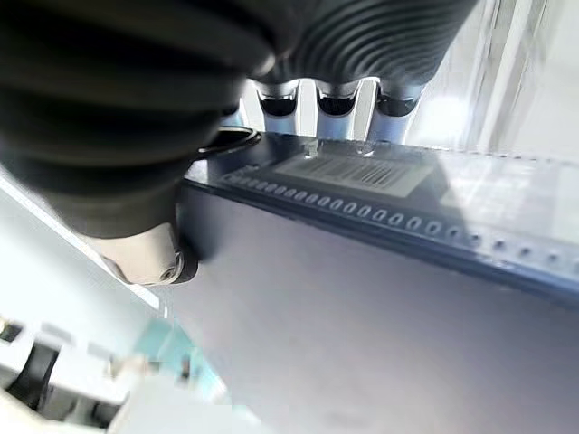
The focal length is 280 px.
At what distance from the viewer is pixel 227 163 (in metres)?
0.107

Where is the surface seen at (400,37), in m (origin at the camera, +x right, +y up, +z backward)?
(0.034, 0.053, -0.078)

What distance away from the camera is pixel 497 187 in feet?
0.284

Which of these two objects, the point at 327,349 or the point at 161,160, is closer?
the point at 161,160

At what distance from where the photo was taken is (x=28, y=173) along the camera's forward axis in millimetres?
70

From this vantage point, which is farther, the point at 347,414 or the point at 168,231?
the point at 347,414

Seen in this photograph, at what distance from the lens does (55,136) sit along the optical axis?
0.199 feet

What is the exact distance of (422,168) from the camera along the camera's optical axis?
0.103 m

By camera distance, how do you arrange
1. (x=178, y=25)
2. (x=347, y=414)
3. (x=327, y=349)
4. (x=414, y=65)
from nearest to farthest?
(x=178, y=25) < (x=414, y=65) < (x=327, y=349) < (x=347, y=414)

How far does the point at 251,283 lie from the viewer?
11.6cm

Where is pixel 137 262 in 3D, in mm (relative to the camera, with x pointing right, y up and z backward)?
(-54, -12, -111)

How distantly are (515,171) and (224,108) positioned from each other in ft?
0.301

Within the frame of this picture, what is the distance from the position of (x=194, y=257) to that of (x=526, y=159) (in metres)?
0.125

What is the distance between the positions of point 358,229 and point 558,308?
47mm

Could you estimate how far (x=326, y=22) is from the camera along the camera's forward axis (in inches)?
2.68

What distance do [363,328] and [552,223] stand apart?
6.3cm

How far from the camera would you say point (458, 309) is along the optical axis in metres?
0.078
